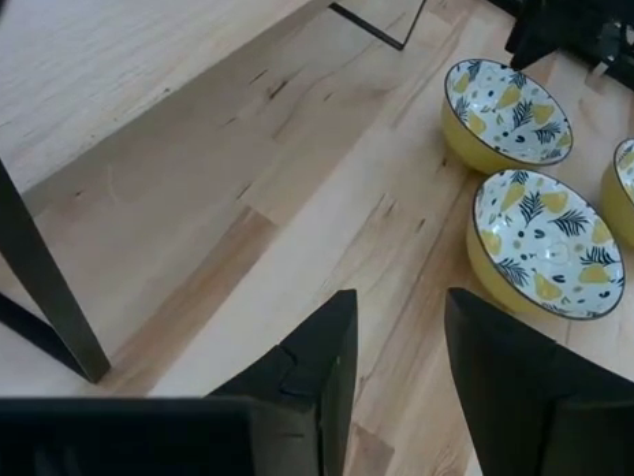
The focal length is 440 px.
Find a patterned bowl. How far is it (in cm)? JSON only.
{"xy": [543, 248], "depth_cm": 35.6}
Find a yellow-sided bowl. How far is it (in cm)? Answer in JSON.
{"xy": [506, 127], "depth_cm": 42.3}
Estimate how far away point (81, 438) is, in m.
0.036
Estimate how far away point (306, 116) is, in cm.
37.3
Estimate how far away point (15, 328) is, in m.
0.223
